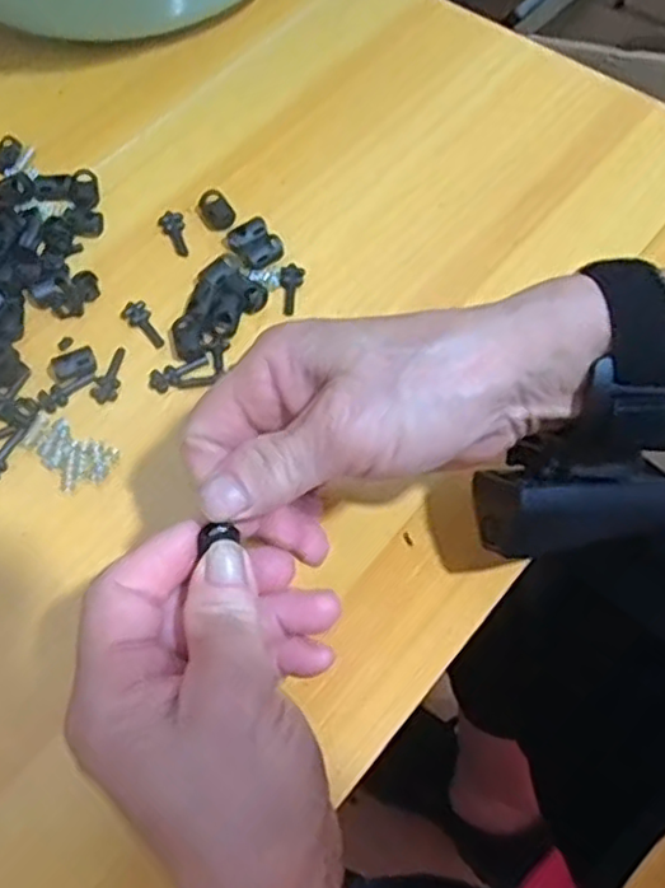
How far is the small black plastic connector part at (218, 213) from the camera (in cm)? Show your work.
Endpoints: (204, 192), (229, 229)
Real span ≈ 2.3 cm
Apparent span = √((229 - 204)² + (229 - 192)²) = 45 px
Focal length ≈ 810 px
Depth = focal length · real span / apparent span = 810 · 2.3 / 45 = 41.4 cm
